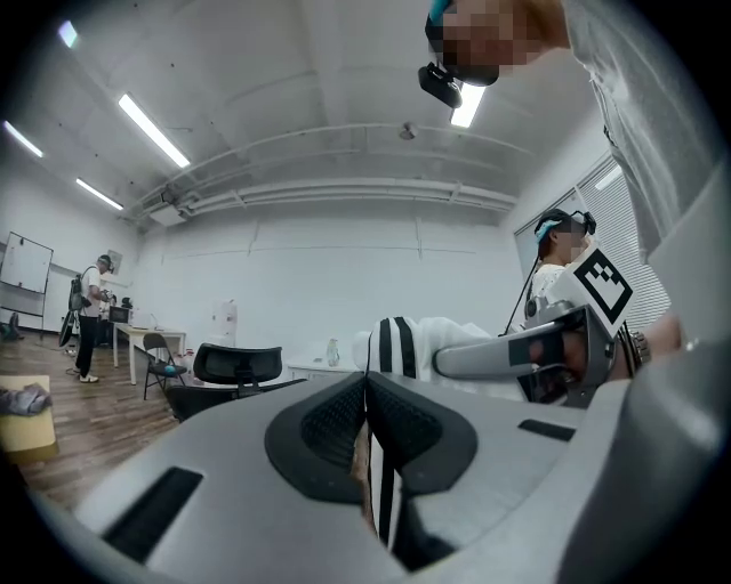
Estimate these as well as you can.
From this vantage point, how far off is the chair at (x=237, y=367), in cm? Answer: around 49 cm
